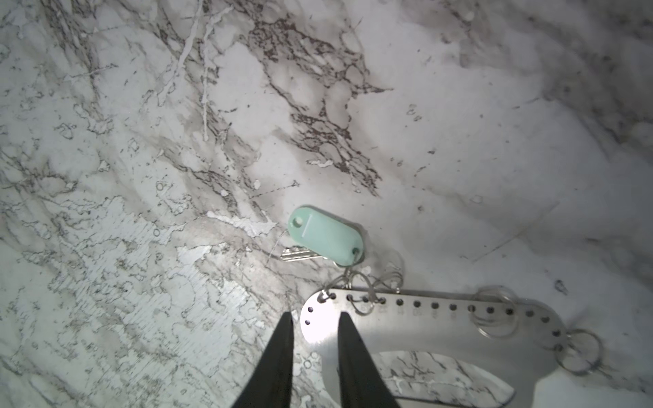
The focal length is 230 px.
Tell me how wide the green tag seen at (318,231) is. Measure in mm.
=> 23 mm
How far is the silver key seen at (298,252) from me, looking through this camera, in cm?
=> 15 cm
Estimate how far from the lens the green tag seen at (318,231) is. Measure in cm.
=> 14 cm
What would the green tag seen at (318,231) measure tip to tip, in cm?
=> 5 cm
